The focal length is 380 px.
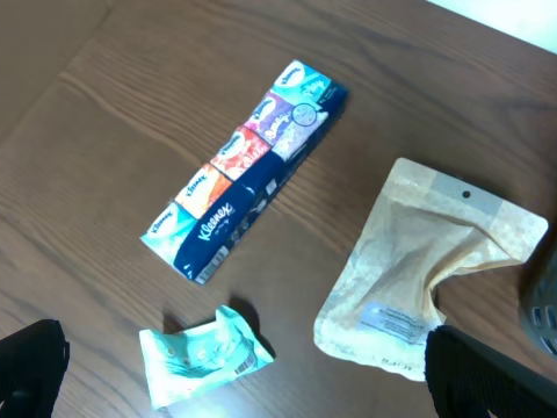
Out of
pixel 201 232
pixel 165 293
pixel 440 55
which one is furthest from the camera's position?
pixel 440 55

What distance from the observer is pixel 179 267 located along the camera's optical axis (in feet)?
1.213

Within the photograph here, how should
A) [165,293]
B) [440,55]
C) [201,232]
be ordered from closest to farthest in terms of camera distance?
[201,232]
[165,293]
[440,55]

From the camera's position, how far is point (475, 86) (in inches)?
18.93

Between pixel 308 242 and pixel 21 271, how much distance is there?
0.345 meters

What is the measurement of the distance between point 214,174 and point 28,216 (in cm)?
25.6

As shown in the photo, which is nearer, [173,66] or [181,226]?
[181,226]

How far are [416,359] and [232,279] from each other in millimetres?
197

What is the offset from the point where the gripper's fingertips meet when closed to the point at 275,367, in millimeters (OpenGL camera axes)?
(6, -132, -300)

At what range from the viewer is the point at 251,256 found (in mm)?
427

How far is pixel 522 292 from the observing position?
1.357 feet

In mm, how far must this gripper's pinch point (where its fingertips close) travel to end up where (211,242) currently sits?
285

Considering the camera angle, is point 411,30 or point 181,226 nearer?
point 181,226

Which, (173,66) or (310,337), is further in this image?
(173,66)

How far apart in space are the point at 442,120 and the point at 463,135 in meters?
0.030

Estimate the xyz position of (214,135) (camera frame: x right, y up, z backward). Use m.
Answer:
(-0.082, 0.093, -0.469)

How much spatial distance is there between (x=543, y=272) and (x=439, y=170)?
14.5 cm

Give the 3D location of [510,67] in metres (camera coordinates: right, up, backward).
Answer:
(0.283, 0.173, -0.487)

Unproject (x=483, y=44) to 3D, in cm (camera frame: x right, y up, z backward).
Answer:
(25.7, 20.8, -49.8)

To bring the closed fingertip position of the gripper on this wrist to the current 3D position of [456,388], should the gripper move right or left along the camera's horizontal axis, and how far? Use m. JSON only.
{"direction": "right", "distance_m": 0.048}

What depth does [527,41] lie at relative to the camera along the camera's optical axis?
49.7 cm

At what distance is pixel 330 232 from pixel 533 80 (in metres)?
0.313

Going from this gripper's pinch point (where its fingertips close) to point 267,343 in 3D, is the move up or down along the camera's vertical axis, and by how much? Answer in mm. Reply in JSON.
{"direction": "down", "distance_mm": 109}

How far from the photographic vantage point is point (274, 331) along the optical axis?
15.93 inches

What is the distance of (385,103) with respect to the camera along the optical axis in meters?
0.477

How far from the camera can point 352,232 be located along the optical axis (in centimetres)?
43.3

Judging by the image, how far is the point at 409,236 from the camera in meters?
0.404
